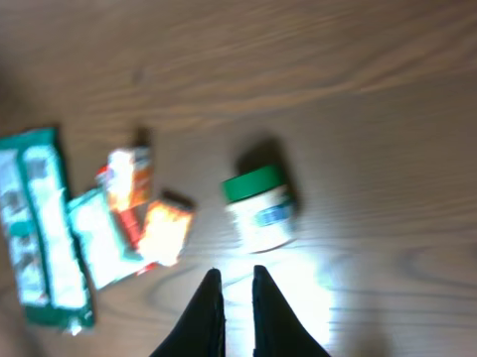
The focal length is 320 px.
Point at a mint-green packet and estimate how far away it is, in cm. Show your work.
Position in the image: (25, 159)
Endpoints: (19, 134), (60, 327)
Size in pixels = √((60 − 19)² + (327 − 134)²) = 197 px
Actual size ≈ 29.9 cm
Distance from the camera = focal length × actual size ÷ size in pixels = 320 × 29.9 ÷ 197 = 48.6 cm
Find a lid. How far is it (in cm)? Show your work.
Position in the image: (251, 183)
Endpoints: (224, 193), (280, 173)
Size in pixels = √((280 − 224)² + (193 − 173)²) = 59 px
Actual size ≈ 6.5 cm
Distance from the camera = focal length × actual size ÷ size in pixels = 320 × 6.5 ÷ 59 = 35.3 cm
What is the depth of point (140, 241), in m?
0.439
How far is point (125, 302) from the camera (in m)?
0.469
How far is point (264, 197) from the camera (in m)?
0.335
